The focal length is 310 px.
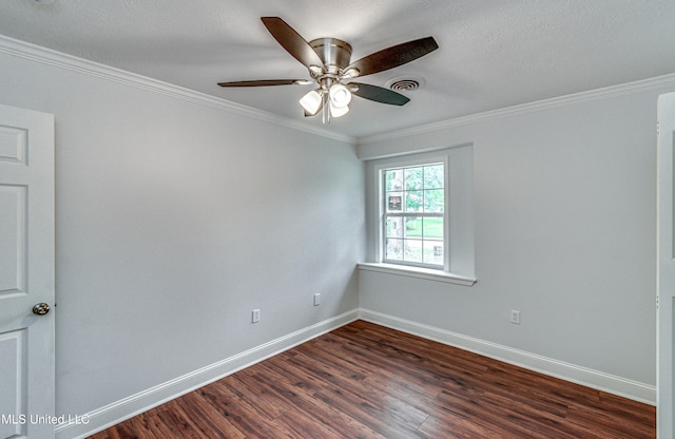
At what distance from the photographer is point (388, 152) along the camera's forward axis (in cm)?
387

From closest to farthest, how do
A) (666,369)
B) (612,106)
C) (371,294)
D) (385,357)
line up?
(666,369) → (612,106) → (385,357) → (371,294)

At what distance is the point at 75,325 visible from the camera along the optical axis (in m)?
2.02

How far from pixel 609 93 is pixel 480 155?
105 centimetres

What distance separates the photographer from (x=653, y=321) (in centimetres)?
234

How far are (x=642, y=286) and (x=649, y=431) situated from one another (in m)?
0.98

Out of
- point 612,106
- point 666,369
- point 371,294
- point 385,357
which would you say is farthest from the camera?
point 371,294

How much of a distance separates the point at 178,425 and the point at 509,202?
10.8 ft

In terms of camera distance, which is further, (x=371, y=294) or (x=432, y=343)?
(x=371, y=294)

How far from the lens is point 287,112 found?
10.0 feet

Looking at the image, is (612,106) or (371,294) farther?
(371,294)

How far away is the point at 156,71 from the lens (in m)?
2.18

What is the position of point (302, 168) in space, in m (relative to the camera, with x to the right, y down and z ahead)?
(-0.39, -0.57, 3.47)

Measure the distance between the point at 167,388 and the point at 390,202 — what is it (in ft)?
10.2

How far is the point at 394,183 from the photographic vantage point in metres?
4.14

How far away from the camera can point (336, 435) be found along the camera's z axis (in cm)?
204

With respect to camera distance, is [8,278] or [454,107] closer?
[8,278]

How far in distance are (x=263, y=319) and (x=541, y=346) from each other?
2606 millimetres

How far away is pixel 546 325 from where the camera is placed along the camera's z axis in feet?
9.23

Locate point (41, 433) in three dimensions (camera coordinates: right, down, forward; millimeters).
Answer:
(-1703, 1229, 1799)

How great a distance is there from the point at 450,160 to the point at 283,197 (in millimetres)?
1921

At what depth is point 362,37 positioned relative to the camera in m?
1.73

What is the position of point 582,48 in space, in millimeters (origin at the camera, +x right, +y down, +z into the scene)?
(1460, -1020, 1860)
